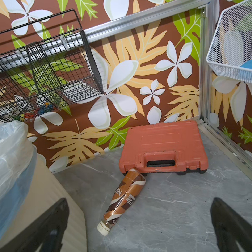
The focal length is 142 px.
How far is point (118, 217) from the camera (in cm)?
36.6
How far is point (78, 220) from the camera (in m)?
0.351
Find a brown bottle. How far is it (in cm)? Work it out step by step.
Location: (124, 198)
Edges: (112, 197), (129, 208)
Size in the image = sqrt((129 - 112)**2 + (208 - 197)**2) = 20 px
Physical size ~ 5.1 cm
Distance = focal length * physical size / size in the image = 142 * 5.1 / 20 = 36.2 cm
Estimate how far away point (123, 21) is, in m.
0.378
